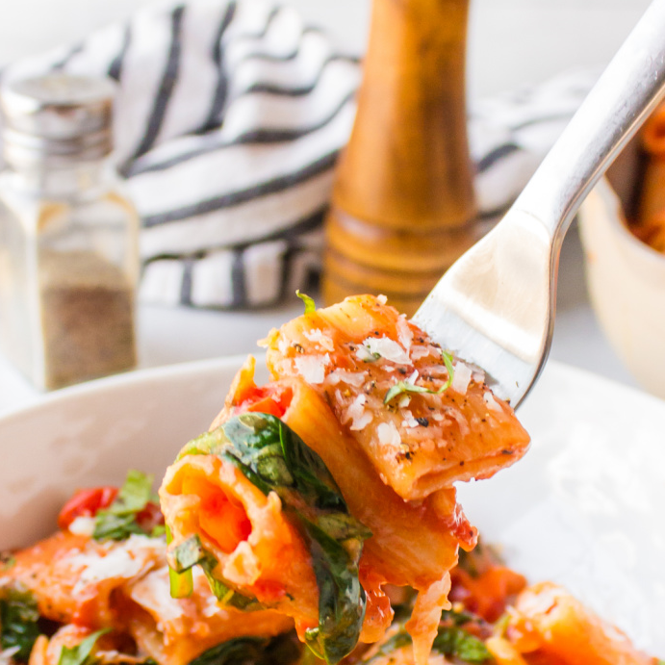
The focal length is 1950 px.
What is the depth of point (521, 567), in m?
0.560
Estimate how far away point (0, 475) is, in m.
0.528
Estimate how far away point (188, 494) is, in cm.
43.7
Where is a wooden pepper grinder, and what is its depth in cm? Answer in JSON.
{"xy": [418, 9], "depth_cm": 62.5}
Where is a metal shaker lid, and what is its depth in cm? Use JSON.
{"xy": [58, 116], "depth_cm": 61.3}
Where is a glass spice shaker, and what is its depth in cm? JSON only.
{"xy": [62, 235], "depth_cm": 64.7}
